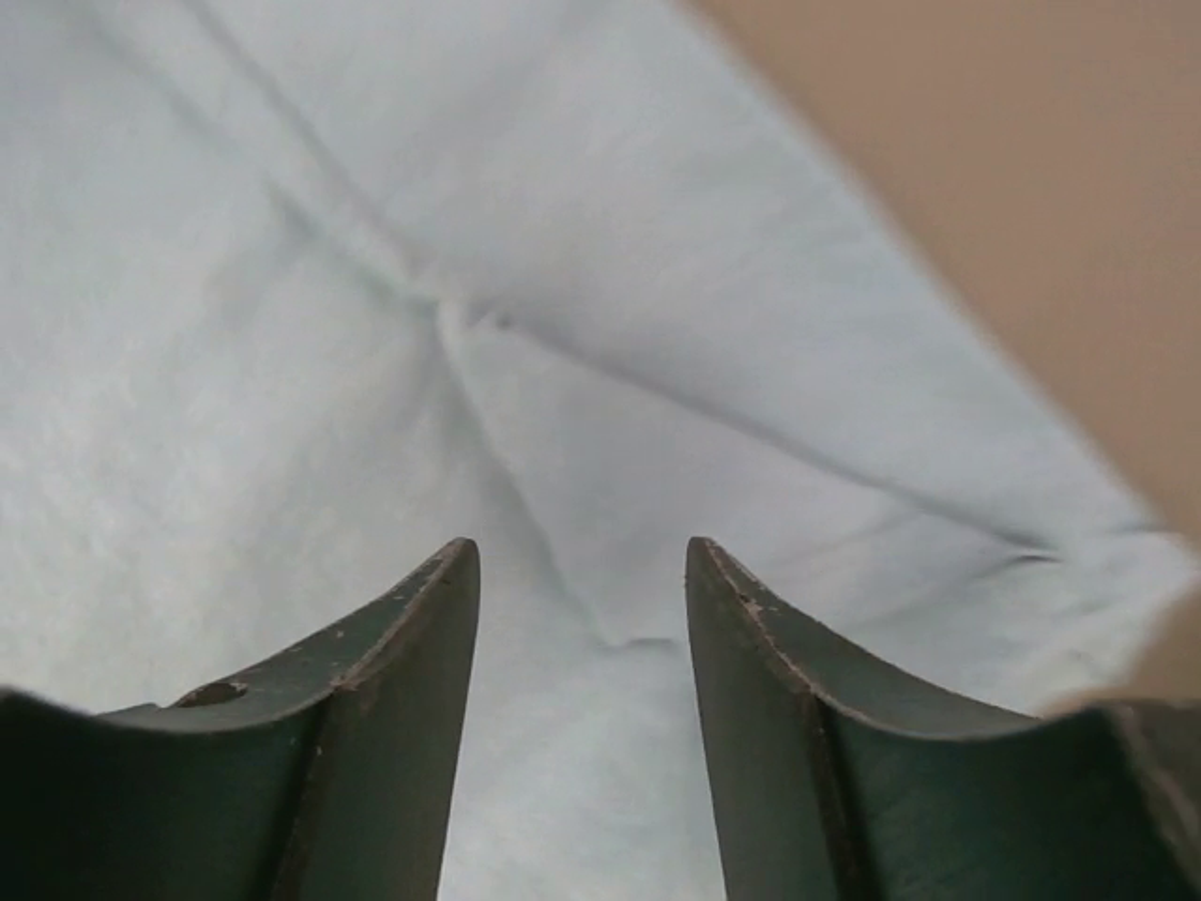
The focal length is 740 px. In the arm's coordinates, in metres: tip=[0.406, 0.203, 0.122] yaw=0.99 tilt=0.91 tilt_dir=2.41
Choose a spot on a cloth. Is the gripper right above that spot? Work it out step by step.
Cloth: at (378, 280)
Spot straight below the gripper: (531, 526)
Gap right in the picture ≈ -0.049 m
Gap up in the picture ≈ 0.076 m
Picture right, in the arm's axes = (cos(yaw), sin(yaw)) = (cos(0.99), sin(0.99)) = (0.549, 0.836)
Picture up, in the arm's axes = (-sin(yaw), cos(yaw)) = (-0.836, 0.549)
Move = gap right × picture right + gap up × picture up = -0.049 × (0.549, 0.836) + 0.076 × (-0.836, 0.549) = (-0.090, 0.001) m
Target = tip + move = (0.406, 0.203) + (-0.090, 0.001) = (0.316, 0.204) m
Length of the move = √((-0.090)² + 0.001²) = 0.090 m
Lined up (within 0.02 m)? 0.090 ≥ 0.02, so no
